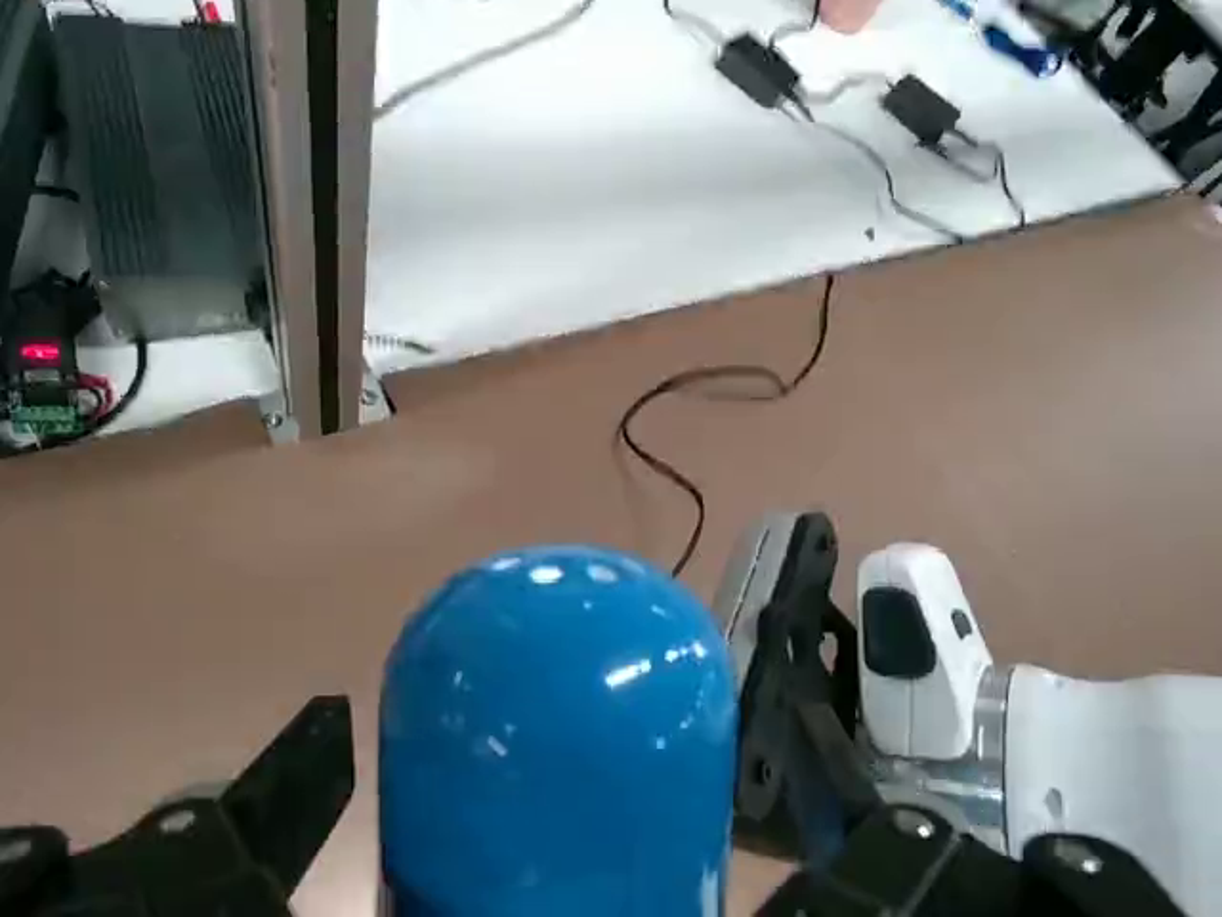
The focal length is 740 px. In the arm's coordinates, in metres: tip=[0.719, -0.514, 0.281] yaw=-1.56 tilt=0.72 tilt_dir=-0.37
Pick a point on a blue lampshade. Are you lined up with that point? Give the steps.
Blue lampshade: pixel (556, 747)
Going straight down, the gripper lands at: (575, 709)
Offset right in the image ≈ -0.013 m
Offset up in the image ≈ -0.015 m
Image right, in the arm's axes = (cos(yaw), sin(yaw)) = (cos(-1.56), sin(-1.56)) = (0.011, -1.000)
Image up, in the arm's axes = (-sin(yaw), cos(yaw)) = (1.000, 0.011)
Move = offset right × image right + offset up × image up = -0.013 × (0.011, -1.000) + (-0.015) × (1.000, 0.011) = (-0.015, 0.013) m
New position = tip + move = (0.719, -0.514) + (-0.015, 0.013) = (0.704, -0.501) m
Length of the move = √((-0.015)² + 0.013²) = 0.01985 m
Lined up (within 0.02 m)? 0.01985 < 0.02, so yes
